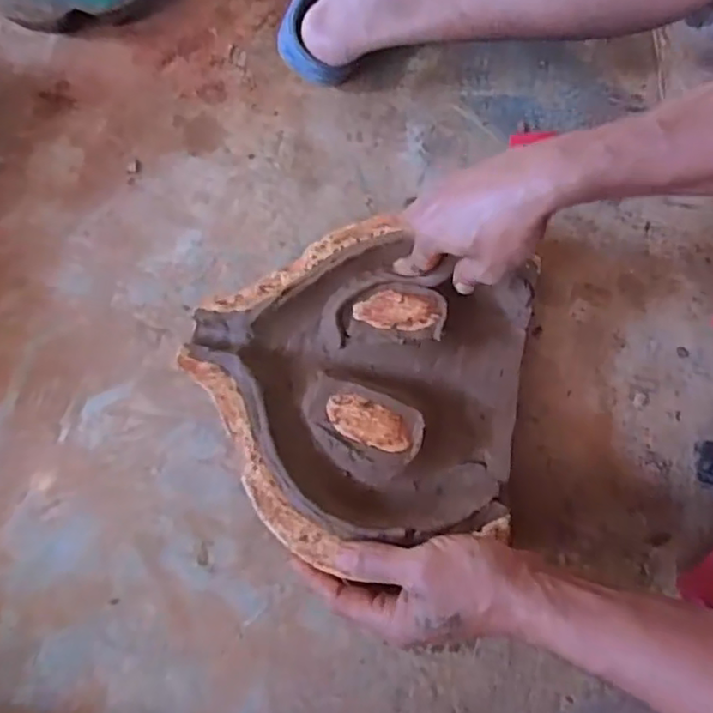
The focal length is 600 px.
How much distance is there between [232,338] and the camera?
0.489 metres

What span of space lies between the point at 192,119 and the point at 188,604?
0.440 metres

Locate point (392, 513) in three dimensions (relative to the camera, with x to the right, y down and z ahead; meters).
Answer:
(0.028, 0.104, 0.430)

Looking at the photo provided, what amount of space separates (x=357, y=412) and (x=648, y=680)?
0.238 meters

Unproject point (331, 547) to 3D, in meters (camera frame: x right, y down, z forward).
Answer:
(-0.012, 0.121, 0.419)

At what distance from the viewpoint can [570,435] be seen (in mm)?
490

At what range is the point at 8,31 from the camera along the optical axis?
646 millimetres

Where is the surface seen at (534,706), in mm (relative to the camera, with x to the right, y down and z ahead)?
(126, 236, 437)

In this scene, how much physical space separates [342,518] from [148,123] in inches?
17.49

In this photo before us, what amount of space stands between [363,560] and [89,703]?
0.207 meters

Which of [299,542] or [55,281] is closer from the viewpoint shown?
[299,542]

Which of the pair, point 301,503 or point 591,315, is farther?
point 591,315

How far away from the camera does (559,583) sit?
1.201 feet

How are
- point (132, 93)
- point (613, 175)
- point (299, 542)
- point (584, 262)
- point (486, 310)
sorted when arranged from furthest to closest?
point (132, 93) → point (584, 262) → point (486, 310) → point (299, 542) → point (613, 175)

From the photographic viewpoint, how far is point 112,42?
0.649 metres

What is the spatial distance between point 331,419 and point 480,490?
0.118 meters

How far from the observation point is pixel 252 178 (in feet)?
1.926

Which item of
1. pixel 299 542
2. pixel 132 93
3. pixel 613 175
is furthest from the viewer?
pixel 132 93

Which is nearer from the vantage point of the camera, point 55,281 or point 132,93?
point 55,281

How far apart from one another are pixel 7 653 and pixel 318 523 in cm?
22.6

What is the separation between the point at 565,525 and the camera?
0.468 metres

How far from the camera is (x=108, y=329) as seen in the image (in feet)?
1.795

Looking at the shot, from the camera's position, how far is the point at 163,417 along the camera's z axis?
0.520 meters
